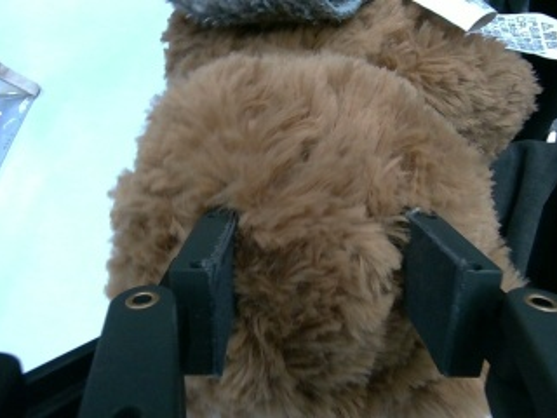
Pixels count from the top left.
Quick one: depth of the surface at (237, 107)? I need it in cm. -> 10.0
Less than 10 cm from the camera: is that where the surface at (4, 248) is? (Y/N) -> N.
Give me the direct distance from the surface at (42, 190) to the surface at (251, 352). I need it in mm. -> 224
